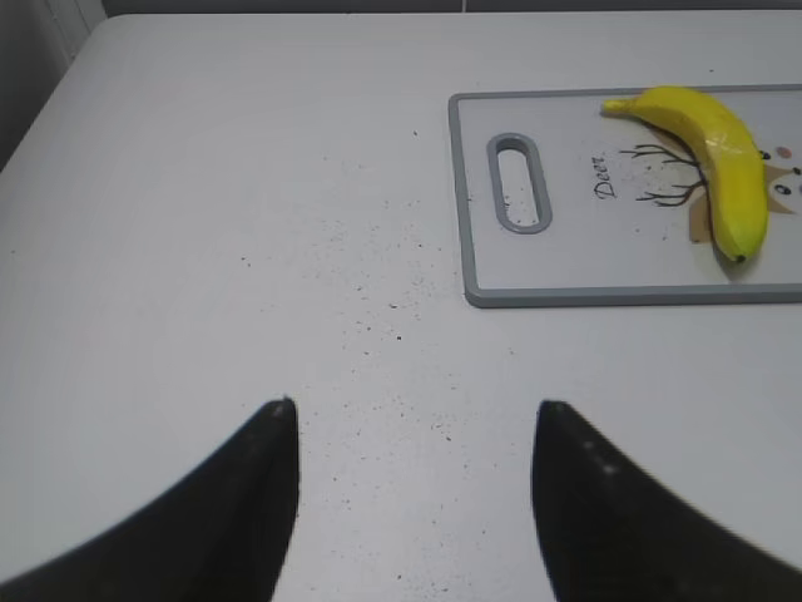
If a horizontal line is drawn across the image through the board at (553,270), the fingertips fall below it.
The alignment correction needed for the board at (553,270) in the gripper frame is 0.097 m right and 0.066 m down.
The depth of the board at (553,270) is 0.417 m.
